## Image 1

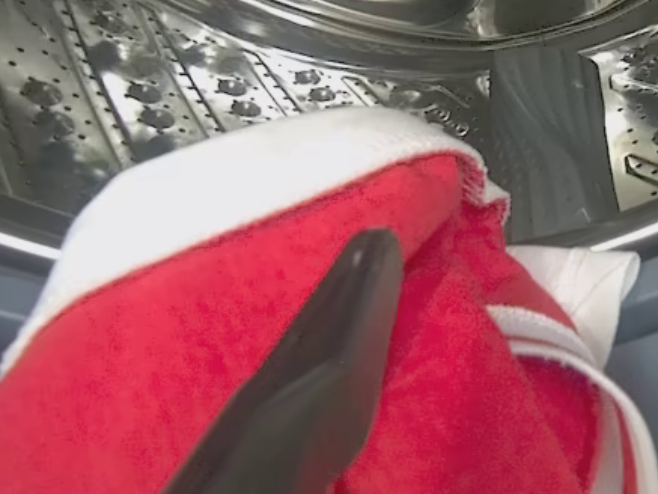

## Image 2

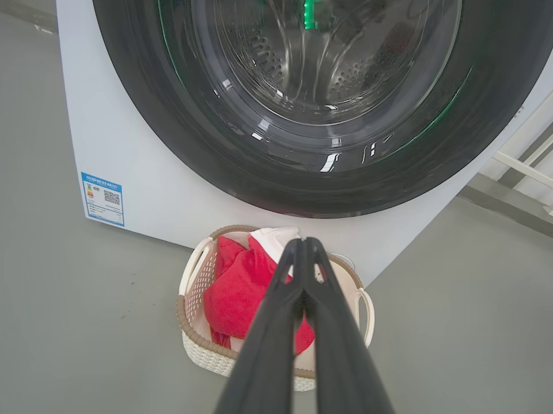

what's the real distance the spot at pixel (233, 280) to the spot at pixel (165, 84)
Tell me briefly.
approx 0.299 metres
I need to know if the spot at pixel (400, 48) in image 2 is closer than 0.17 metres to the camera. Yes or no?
No
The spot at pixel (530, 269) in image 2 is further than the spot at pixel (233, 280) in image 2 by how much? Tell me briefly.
Something like 0.561 metres.
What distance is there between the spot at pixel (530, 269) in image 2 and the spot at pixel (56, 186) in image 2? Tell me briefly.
My estimate is 1.585 metres.
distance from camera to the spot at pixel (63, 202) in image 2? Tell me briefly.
I'd estimate 0.624 metres.
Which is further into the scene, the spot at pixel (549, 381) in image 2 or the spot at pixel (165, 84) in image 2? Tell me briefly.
The spot at pixel (549, 381) in image 2, it's more distant.
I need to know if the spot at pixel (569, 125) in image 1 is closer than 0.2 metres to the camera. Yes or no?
No
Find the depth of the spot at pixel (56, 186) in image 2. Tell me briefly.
0.647 metres, roughly.
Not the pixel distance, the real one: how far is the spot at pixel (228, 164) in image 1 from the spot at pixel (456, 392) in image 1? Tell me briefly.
Somewhere around 0.070 metres.
